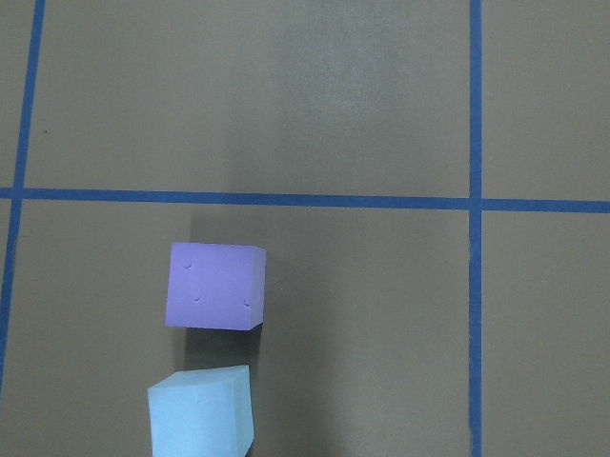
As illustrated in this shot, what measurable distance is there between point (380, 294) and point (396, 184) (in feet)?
0.310

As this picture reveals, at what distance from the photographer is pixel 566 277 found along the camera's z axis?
0.359 meters

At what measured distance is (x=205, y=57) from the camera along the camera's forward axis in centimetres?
39.6

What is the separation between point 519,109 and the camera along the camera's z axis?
1.230 feet

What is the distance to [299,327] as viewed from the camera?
14.45 inches

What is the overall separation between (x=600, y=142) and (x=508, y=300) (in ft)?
0.509

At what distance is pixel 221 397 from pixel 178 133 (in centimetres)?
22.5

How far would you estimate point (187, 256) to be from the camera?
1.043ft

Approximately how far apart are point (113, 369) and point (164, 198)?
15.2cm

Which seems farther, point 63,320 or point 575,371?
point 63,320

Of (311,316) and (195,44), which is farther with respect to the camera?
(195,44)

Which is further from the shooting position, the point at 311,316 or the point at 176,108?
the point at 176,108

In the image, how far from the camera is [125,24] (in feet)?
1.324

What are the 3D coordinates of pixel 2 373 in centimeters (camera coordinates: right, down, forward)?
(-26.1, 12.7, 37.7)

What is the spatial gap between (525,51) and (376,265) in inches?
8.89

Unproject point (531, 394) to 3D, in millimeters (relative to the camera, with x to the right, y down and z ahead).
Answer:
(181, 134, 351)

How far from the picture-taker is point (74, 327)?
0.378m

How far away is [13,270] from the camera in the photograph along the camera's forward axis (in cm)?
38.6

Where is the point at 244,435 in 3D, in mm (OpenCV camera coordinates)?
(-46, 157, 329)

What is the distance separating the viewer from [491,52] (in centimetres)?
38.1

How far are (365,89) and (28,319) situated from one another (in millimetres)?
355
